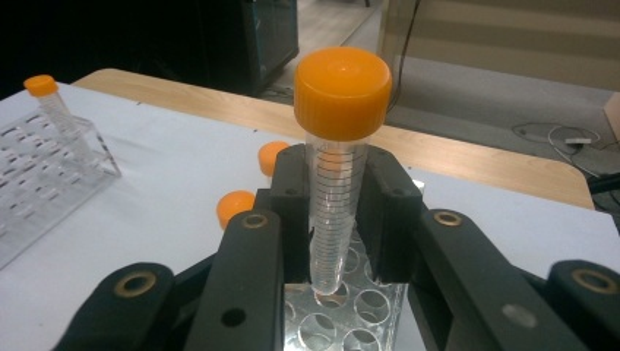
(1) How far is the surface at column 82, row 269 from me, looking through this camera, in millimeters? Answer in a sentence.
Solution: The depth of the surface at column 82, row 269 is 275 mm.
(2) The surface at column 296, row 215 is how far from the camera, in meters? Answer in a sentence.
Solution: The distance from the camera to the surface at column 296, row 215 is 0.077 m.
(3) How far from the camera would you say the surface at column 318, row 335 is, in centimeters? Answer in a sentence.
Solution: Measured from the camera, the surface at column 318, row 335 is 16.4 cm away.
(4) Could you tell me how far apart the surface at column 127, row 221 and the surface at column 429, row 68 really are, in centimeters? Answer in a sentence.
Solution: As the crow flies, the surface at column 127, row 221 to the surface at column 429, row 68 is 218.0 cm.
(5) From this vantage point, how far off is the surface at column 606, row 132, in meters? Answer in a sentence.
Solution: The distance from the camera to the surface at column 606, row 132 is 1.574 m.
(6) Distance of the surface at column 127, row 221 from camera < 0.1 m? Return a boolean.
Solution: false
